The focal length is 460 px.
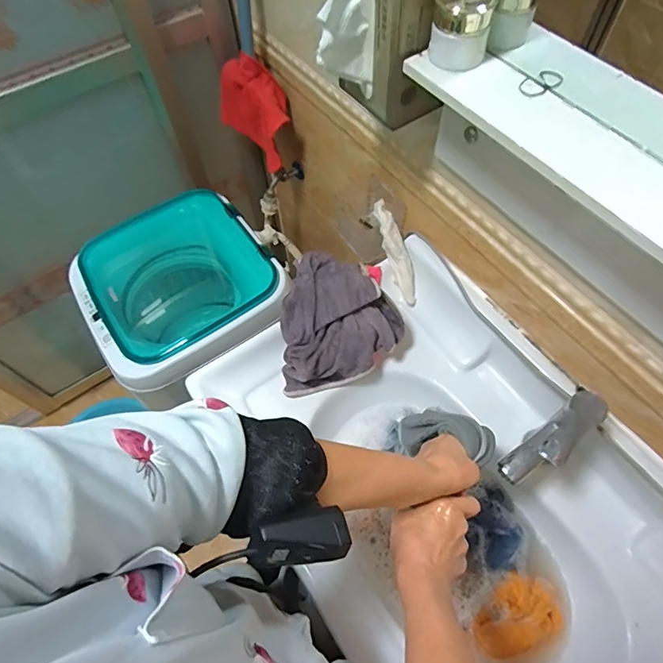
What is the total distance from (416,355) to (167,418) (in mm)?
580

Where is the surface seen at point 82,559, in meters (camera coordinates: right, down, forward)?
(-0.119, 0.109, 0.219)

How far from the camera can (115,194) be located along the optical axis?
123.5 cm

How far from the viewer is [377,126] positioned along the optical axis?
78.6 cm

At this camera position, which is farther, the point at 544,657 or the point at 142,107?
the point at 142,107

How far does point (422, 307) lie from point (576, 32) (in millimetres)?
2198

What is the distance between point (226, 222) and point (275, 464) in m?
0.935

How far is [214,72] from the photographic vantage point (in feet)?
3.776

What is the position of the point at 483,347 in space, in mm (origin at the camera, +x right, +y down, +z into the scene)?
(260, 27, 780)

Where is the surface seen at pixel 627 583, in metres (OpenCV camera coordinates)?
(0.406, 0.346, 0.627)

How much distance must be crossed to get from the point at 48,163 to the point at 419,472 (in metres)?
1.092

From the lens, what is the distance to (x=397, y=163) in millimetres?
796

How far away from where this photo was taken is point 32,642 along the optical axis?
0.592 ft

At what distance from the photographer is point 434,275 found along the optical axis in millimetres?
832

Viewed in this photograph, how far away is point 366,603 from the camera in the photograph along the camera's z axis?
0.628 m

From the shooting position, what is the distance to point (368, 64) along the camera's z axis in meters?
0.570

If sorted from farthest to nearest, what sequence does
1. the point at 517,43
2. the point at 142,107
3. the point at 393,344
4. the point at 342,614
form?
the point at 142,107, the point at 393,344, the point at 342,614, the point at 517,43

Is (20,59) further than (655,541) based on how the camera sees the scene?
Yes

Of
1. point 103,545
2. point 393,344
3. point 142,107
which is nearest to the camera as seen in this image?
point 103,545

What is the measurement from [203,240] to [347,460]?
90.7cm

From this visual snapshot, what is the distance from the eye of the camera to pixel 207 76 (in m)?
1.150

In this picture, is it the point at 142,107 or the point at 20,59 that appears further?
the point at 142,107

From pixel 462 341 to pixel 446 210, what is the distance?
0.737 ft
